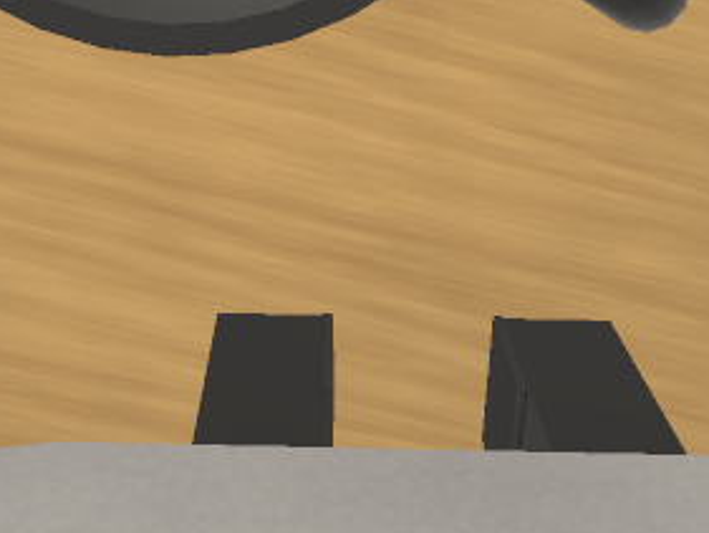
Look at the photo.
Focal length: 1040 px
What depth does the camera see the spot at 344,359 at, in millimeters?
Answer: Approx. 238 mm
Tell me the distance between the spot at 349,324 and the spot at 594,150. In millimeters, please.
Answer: Approx. 65 mm
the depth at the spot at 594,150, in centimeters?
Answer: Approx. 22 cm
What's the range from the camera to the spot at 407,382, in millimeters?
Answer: Approx. 241 mm
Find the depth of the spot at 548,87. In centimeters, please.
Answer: Approx. 21 cm
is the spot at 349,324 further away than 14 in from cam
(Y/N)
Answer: N
